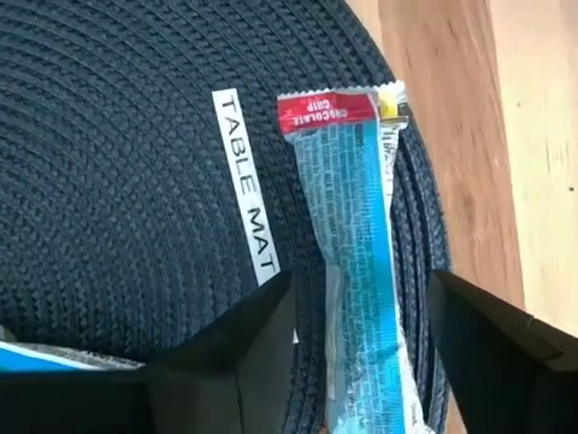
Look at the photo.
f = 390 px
- The blue granola bar at (353, 241) is it farther from camera than pixel (523, 364)?
A. Yes
B. No
- A
- Depth estimate for pixel (323, 150), please.
A. 74mm
B. 46mm
C. 194mm
D. 120mm
- D
- pixel (355, 349) further from lens than pixel (306, 388)
A. Yes
B. No
- B
- What is the distance between the camera and pixel (116, 152)?
A. 147mm
B. 276mm
C. 520mm
D. 978mm
- A
